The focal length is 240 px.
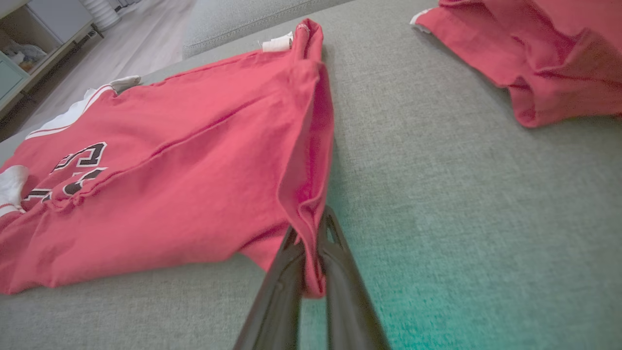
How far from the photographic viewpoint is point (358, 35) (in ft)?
0.714

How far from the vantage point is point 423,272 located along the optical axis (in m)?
0.106

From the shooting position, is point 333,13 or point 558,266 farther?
point 333,13

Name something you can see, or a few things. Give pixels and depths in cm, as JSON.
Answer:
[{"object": "red garment", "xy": [544, 63], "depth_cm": 11.2}]

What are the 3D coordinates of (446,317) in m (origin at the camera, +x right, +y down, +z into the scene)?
(0.055, 0.051, 0.096)

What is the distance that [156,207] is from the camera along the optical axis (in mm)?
136

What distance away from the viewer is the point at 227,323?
0.115 meters

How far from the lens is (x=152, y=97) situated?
0.230 metres

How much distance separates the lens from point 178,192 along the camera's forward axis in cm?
13.4

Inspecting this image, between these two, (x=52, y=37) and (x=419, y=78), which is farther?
(x=52, y=37)

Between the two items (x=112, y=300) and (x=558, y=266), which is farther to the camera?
(x=112, y=300)

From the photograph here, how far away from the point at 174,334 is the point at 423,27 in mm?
265

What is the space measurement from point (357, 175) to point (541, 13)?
0.119 meters

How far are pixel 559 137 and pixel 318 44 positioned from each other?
0.552 ft

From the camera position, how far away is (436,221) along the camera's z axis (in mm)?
115

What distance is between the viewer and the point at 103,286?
0.142 m

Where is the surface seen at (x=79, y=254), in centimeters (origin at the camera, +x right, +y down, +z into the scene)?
(-14.6, 3.8, 14.5)

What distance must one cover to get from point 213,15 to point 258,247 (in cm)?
54.9
